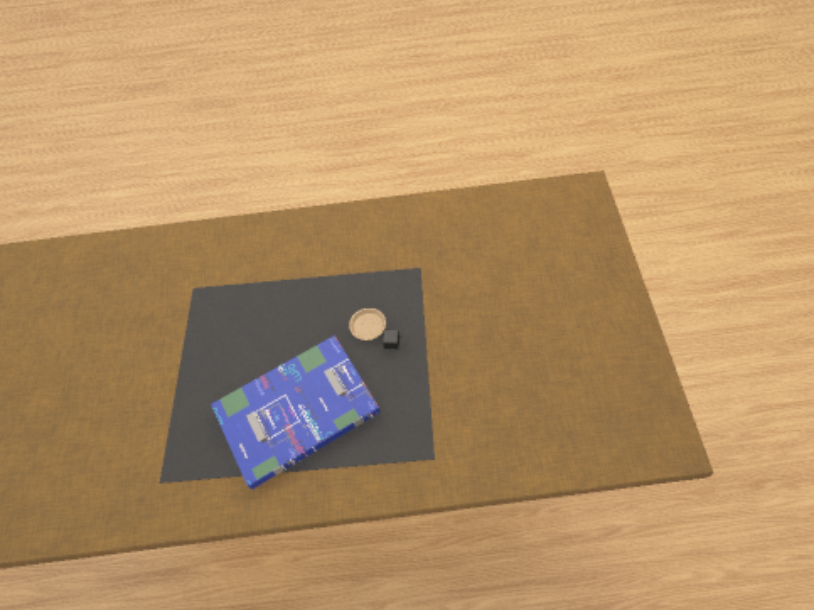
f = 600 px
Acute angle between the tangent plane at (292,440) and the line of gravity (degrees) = 90
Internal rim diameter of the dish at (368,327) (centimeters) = 5.8
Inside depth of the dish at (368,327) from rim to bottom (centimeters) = 0.7
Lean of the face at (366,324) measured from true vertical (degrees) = 89
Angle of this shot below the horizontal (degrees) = 59
